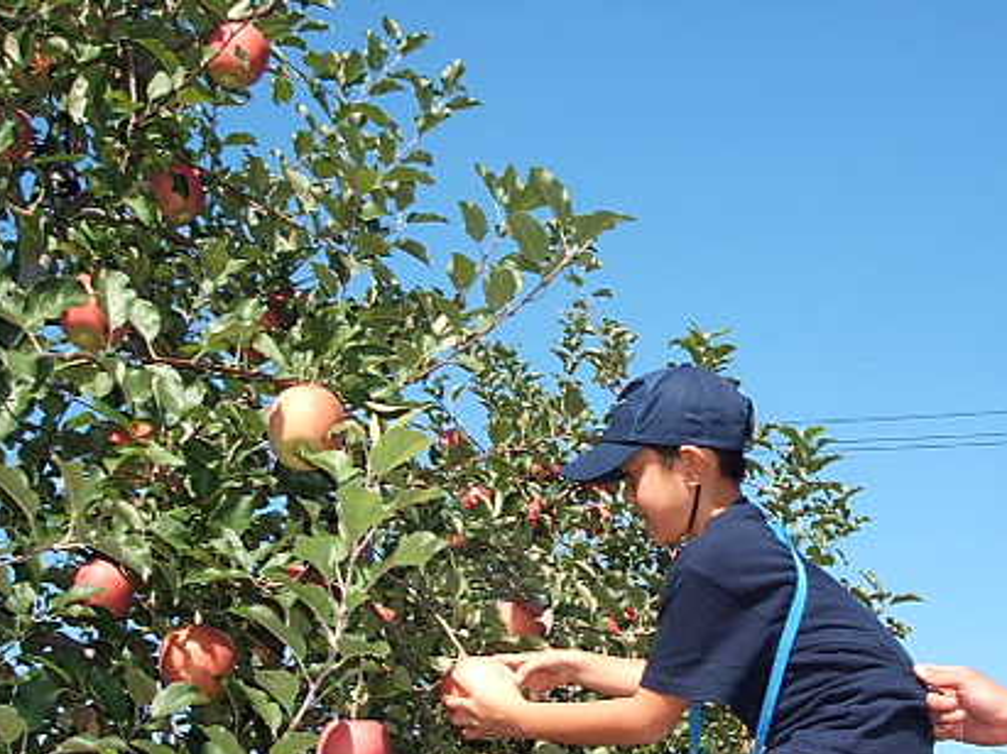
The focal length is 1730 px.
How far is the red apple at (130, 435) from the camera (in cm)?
278.7
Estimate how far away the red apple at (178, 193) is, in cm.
309.6
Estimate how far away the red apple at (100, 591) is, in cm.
264.8
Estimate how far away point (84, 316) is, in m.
2.725
